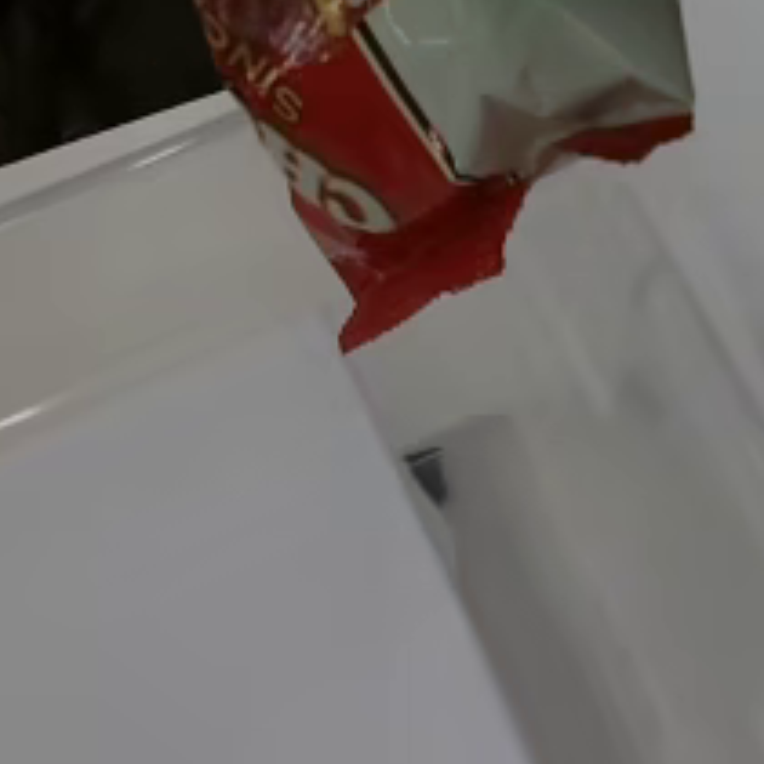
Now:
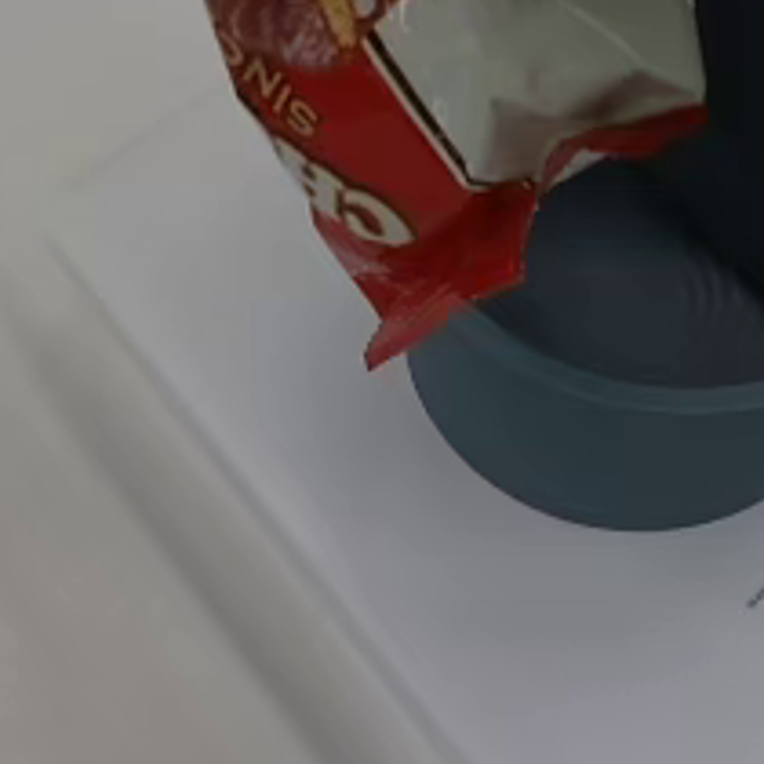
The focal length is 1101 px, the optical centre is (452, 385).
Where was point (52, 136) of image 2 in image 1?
out of view
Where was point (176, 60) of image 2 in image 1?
out of view
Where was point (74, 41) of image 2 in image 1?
out of view
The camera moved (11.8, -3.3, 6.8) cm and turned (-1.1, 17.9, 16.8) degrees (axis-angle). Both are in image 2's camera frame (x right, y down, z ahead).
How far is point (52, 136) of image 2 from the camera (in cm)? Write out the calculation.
In image 1: out of view, so can't triangulate
Depth ≈ 40.3 cm
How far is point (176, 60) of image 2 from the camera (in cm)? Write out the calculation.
In image 1: out of view, so can't triangulate
Depth ≈ 41.5 cm
